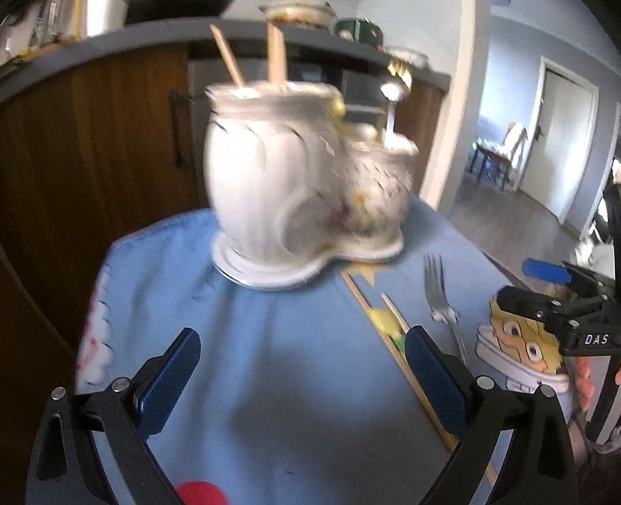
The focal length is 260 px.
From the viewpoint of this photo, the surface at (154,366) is 0.07 m away.
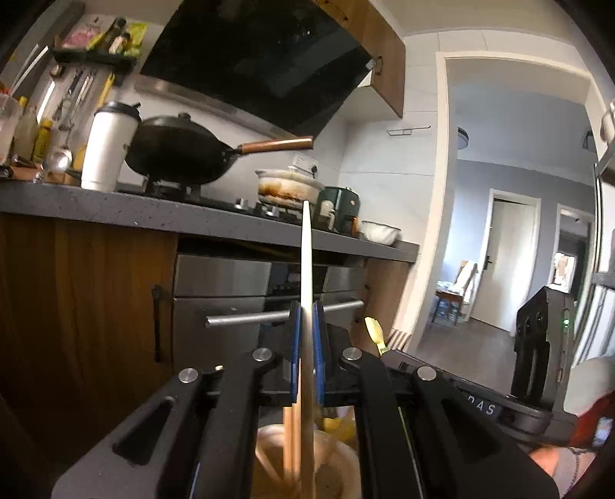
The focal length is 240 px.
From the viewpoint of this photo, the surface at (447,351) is 1.80 m away.
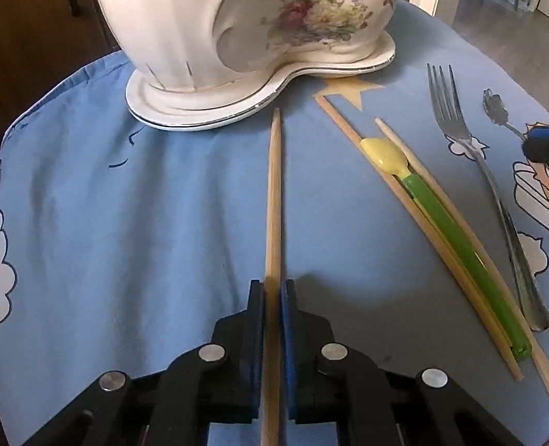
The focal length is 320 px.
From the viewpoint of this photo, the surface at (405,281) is 0.13 m away.
